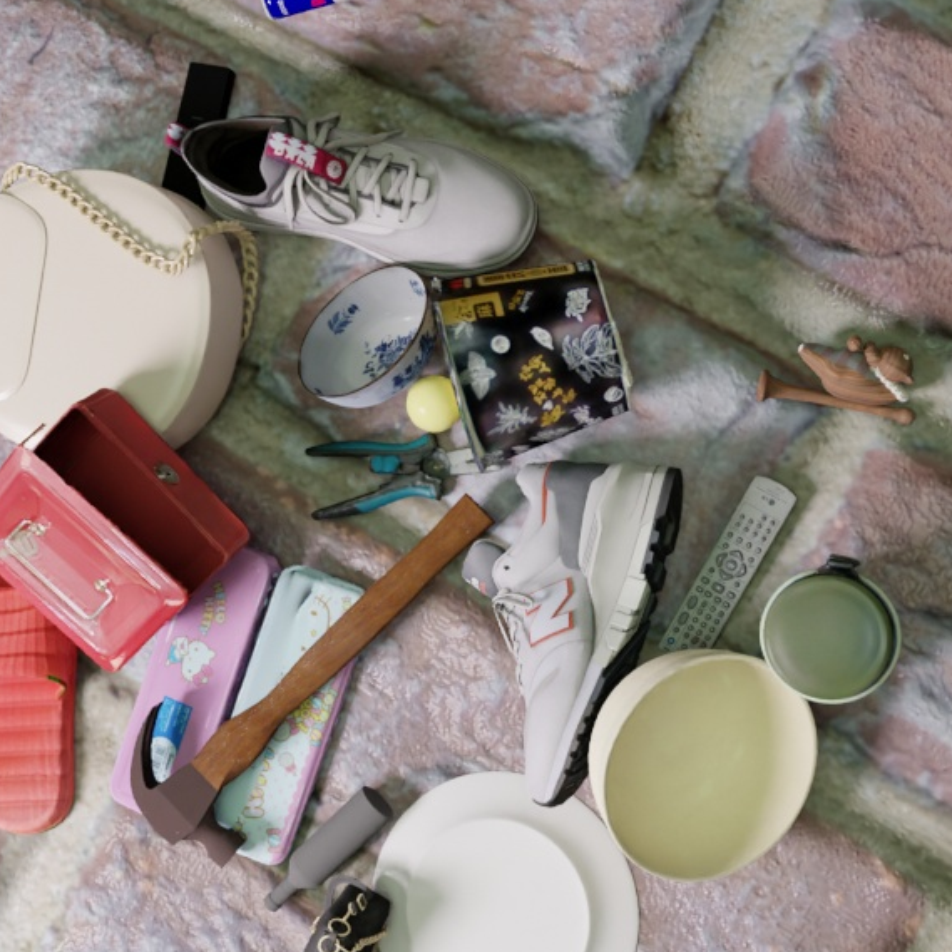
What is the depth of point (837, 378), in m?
0.982
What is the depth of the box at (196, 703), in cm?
111.8
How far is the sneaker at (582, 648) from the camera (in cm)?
103.2
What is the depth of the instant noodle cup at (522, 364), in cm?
102.3
